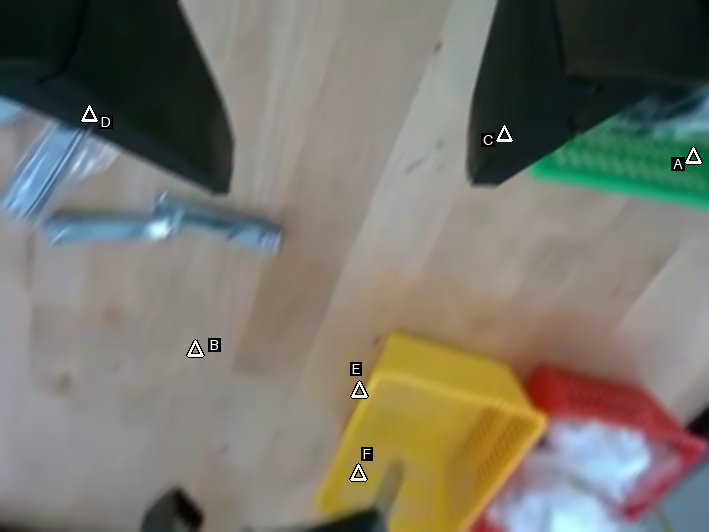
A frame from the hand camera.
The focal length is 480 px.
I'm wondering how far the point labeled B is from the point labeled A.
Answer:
33.0 cm.
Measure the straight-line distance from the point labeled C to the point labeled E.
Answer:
30.9 cm.
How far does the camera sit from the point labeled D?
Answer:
7.1 cm.
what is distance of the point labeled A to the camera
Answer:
22.3 cm.
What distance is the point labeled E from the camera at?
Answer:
36.2 cm.
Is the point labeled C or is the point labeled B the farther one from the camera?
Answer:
The point labeled B.
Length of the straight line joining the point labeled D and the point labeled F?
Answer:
35.8 cm.
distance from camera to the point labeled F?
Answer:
37.6 cm.
